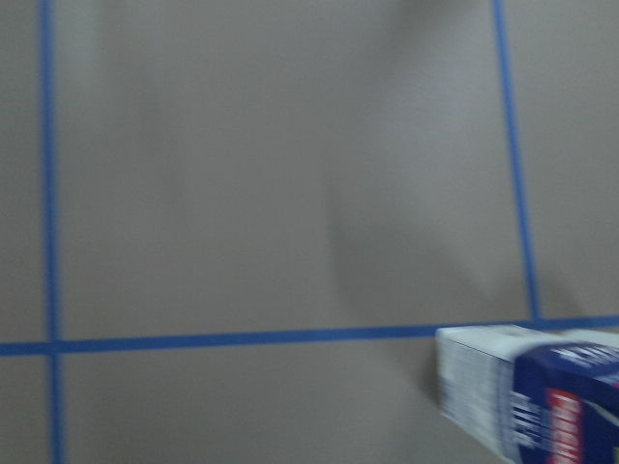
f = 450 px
Pixel (215,402) has a depth from the camera of 35.9 cm.
Pixel (82,284) has a depth from the camera of 35.3 cm.
The estimated depth of pixel (374,93) from the camera is 39.5 cm.
Between pixel (150,131) and pixel (374,93), the distance is 19.4 cm.
The real-world distance between pixel (82,284) and pixel (335,108) is approximately 25.2 cm.
